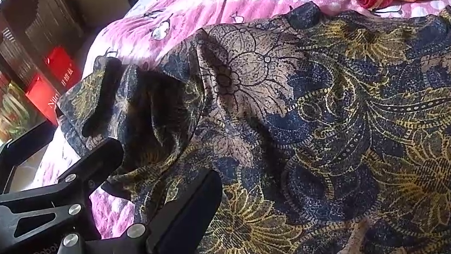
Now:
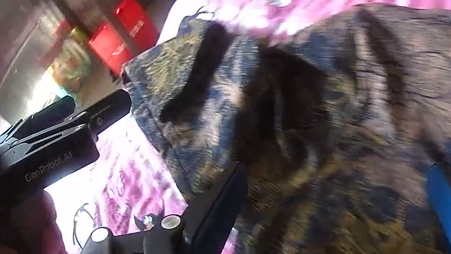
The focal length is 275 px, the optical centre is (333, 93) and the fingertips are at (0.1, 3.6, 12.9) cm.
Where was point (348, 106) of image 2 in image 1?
[199, 103]
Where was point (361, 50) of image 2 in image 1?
[199, 60]
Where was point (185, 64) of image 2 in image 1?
[96, 91]
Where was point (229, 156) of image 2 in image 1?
[124, 149]
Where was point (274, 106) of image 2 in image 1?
[151, 110]
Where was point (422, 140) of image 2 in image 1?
[246, 118]
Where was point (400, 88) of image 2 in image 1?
[229, 83]
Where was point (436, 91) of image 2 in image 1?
[253, 80]
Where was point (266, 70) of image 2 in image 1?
[144, 86]
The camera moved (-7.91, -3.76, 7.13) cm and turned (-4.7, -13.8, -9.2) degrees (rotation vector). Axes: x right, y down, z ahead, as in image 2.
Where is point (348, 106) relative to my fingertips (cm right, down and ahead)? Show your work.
Match in image 1: (199, 103)
Lens distortion: too large to triangulate
Depth by eye ≈ 20.0 cm
Right of the camera = (x − centre x) × depth ÷ focal length = (348 − 333) × 20.0 ÷ 275 = 1.1 cm
Down from the camera = (y − centre y) × depth ÷ focal length = (106 − 93) × 20.0 ÷ 275 = 0.9 cm
Offset = (right, down, depth) − fingertips = (1.1, 0.9, 20.0) − (0.1, 3.6, 12.9) = (1.0, -2.7, 7.1) cm
Between the fingers? no
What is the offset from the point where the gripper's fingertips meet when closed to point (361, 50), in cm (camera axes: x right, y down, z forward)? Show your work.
Match in image 1: (199, 60)
Lens distortion: too large to triangulate
Depth by eye ≈ 19.0 cm
Right of the camera = (x − centre x) × depth ÷ focal length = (361 − 333) × 19.0 ÷ 275 = 1.9 cm
Down from the camera = (y − centre y) × depth ÷ focal length = (50 − 93) × 19.0 ÷ 275 = -3.0 cm
Offset = (right, down, depth) − fingertips = (1.9, -3.0, 19.0) − (0.1, 3.6, 12.9) = (1.8, -6.6, 6.1) cm
Between the fingers? no
